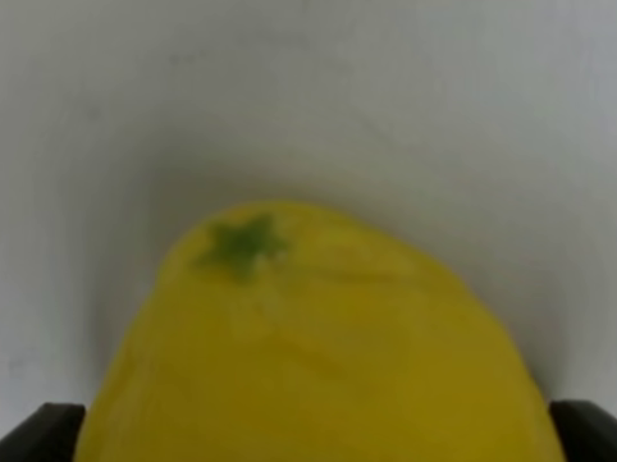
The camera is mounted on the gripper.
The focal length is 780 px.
**Question:** Could you estimate how far the lemon at pixel (x=320, y=383) is from the camera?
1: 0.082 m 2: 0.134 m
**Answer:** 1: 0.082 m

**Question:** Which one is more in the foreground, the spot at pixel (x=452, y=87) or the spot at pixel (x=160, y=397)?
1: the spot at pixel (x=452, y=87) 2: the spot at pixel (x=160, y=397)
**Answer:** 2: the spot at pixel (x=160, y=397)

**Question:** How far off is the spot at pixel (x=260, y=324) from whoever took this picture?
1: 0.086 m 2: 0.059 m
**Answer:** 1: 0.086 m

**Question:** Give the depth of the spot at pixel (x=18, y=444) relative to the camera.
1: 0.150 m 2: 0.097 m
**Answer:** 2: 0.097 m

**Question:** What's the distance to the spot at pixel (x=302, y=54) from the camera position?
1: 0.157 m 2: 0.242 m 3: 0.101 m 4: 0.374 m
**Answer:** 3: 0.101 m

**Question:** Determine the distance from the spot at pixel (x=302, y=54) to the lemon at pixel (x=320, y=383).
1: 0.078 m 2: 0.141 m 3: 0.044 m
**Answer:** 3: 0.044 m

**Question:** Tell me if the spot at pixel (x=391, y=85) is beyond 0.06 m from the camera.
1: No 2: Yes
**Answer:** 2: Yes

